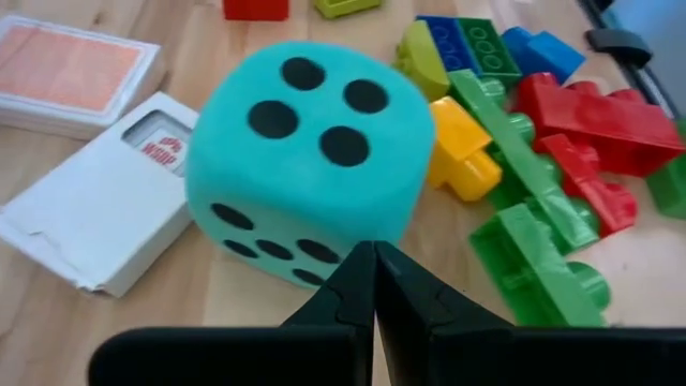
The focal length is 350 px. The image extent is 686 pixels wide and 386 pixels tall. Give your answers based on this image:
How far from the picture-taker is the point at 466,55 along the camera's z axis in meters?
0.241

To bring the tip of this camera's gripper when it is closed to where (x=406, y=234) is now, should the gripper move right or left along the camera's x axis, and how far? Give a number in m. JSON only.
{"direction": "right", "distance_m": 0.024}

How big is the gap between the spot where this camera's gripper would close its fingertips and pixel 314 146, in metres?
0.041

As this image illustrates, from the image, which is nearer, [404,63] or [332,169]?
[332,169]

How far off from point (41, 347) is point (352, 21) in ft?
0.921

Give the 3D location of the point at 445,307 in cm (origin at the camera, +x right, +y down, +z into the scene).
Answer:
(1.8, 2.0, 6.4)

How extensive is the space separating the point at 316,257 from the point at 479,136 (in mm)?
121

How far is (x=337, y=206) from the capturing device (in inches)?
4.18

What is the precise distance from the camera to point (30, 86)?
18.2 cm

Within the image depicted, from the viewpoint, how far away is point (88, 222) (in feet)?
0.494

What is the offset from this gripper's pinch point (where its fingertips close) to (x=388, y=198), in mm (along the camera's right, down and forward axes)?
(4, -18, 1)

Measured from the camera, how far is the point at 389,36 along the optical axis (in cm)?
28.0

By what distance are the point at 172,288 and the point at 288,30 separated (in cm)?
20.3

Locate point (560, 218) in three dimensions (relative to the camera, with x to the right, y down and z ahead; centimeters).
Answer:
(10.9, 1.1, 17.5)

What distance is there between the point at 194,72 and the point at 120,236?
12.8cm

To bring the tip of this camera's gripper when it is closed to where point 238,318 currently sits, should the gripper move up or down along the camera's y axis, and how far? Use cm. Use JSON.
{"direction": "down", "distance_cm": 3.7}

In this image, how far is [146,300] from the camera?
157 millimetres

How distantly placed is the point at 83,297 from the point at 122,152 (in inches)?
2.72

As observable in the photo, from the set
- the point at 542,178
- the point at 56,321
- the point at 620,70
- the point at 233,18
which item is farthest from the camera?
the point at 620,70

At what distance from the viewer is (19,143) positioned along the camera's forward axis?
0.609 feet

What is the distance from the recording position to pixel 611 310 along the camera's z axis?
0.189 m

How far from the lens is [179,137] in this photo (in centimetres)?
18.0

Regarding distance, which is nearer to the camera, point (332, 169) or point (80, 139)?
point (332, 169)

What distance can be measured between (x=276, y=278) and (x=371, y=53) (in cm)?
18.6

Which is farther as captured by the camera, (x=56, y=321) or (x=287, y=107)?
(x=56, y=321)

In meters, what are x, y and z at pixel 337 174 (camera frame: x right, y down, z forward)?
(-0.003, -0.007, 0.111)

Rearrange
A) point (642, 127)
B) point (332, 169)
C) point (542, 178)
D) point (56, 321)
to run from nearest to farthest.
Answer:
1. point (332, 169)
2. point (56, 321)
3. point (542, 178)
4. point (642, 127)
